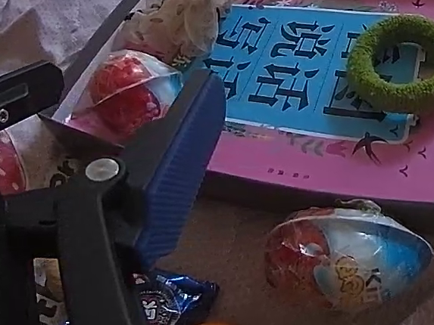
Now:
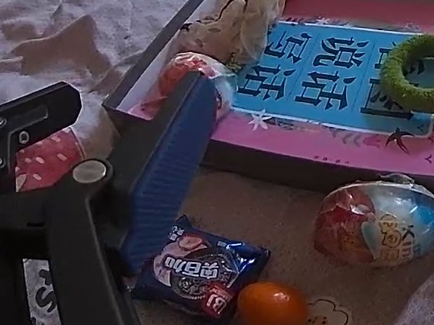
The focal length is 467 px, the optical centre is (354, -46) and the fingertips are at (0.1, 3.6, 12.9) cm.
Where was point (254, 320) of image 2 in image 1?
out of view
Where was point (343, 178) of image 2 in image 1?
[299, 201]
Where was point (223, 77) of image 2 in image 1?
[162, 77]
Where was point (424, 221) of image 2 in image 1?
[393, 263]
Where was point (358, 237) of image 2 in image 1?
[310, 283]
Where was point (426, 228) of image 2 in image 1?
[395, 270]
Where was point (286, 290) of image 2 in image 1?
out of view
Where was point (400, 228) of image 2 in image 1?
[362, 273]
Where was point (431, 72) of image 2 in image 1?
[407, 61]
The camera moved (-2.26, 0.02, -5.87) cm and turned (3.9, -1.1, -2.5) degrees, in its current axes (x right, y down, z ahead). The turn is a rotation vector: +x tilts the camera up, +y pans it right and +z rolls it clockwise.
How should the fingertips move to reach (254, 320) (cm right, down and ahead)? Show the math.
Same point in image 1: out of view, so can't triangulate
Depth ≈ 18.2 cm
Right of the camera ≈ -5.2 cm
Down from the camera ≈ 19.0 cm
Offset = (right, down, depth) - fingertips = (-5.2, 19.0, 18.2) - (0.1, 3.6, 12.9) = (-5.3, 15.4, 5.3) cm
Between the fingers? no
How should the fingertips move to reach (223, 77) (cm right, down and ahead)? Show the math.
Same point in image 1: (162, 77)
Lens distortion: too large to triangulate
Depth ≈ 31.1 cm
Right of the camera ≈ -9.2 cm
Down from the camera ≈ 8.6 cm
Offset = (right, down, depth) - fingertips = (-9.2, 8.6, 31.1) - (0.1, 3.6, 12.9) = (-9.3, 5.0, 18.2) cm
Between the fingers? no
